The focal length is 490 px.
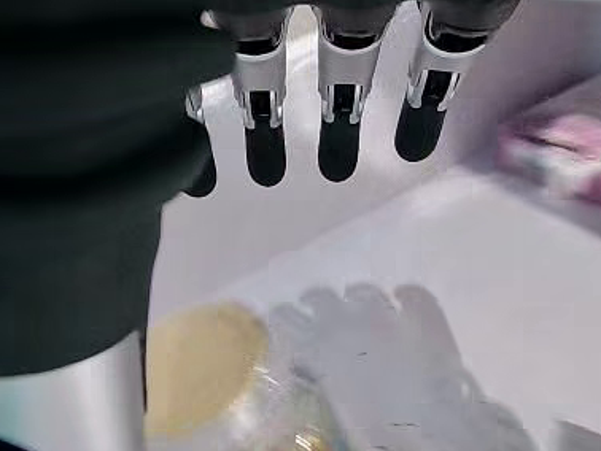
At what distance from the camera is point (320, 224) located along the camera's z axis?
293mm

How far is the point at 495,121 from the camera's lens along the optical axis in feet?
1.024

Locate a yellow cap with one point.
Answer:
[204,367]

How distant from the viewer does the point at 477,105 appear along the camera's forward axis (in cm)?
30.3

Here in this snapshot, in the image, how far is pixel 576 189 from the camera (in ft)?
0.847

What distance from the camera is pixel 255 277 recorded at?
28.4 cm

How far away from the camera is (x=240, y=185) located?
0.870 feet

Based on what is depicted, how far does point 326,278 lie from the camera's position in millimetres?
263
